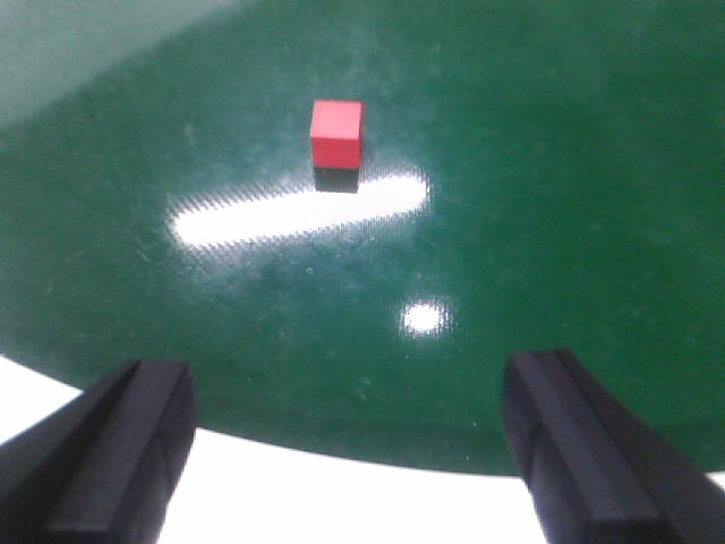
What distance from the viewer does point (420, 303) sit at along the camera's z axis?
36.1 cm

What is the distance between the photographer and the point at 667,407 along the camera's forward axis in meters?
0.326

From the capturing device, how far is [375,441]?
1.048 ft

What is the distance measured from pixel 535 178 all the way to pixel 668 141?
0.361 feet

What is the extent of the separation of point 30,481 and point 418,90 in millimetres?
427

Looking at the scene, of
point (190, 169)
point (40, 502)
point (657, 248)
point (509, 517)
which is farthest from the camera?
point (190, 169)

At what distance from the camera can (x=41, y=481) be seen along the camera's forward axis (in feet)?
0.243

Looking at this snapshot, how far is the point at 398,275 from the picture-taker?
372 millimetres

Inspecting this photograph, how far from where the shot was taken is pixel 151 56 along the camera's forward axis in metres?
0.481

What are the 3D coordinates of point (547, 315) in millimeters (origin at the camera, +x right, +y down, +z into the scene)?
(126, 43, 355)

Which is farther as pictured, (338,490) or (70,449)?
(338,490)

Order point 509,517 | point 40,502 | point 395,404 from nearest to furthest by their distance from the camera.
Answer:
point 40,502 → point 509,517 → point 395,404

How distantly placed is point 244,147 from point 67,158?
0.133m

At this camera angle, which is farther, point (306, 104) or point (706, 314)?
point (306, 104)

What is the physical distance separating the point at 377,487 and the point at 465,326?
0.405 ft

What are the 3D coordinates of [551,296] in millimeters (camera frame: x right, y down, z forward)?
(130, 32, 362)

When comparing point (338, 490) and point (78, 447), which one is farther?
point (338, 490)

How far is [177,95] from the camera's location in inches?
17.99

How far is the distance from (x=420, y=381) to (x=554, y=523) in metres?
0.250

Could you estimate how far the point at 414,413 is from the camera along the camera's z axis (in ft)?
1.073

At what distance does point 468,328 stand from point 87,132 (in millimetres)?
324

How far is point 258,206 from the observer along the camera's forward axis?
0.401 meters

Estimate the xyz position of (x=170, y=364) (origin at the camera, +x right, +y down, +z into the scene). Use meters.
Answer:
(-0.035, 0.023, 0.110)
